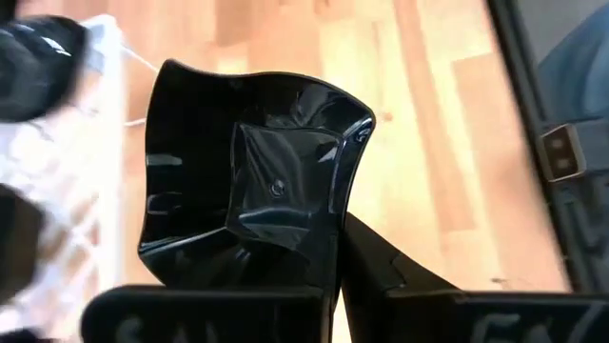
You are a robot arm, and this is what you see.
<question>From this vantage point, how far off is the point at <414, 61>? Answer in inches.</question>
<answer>13.6</answer>
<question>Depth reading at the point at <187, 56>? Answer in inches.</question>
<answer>16.7</answer>
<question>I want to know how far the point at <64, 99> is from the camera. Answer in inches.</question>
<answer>9.2</answer>
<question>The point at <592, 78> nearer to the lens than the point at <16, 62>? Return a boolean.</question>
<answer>false</answer>
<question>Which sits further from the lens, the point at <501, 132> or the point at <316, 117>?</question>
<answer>point at <501, 132></answer>
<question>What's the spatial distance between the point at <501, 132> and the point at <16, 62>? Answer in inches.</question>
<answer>16.9</answer>
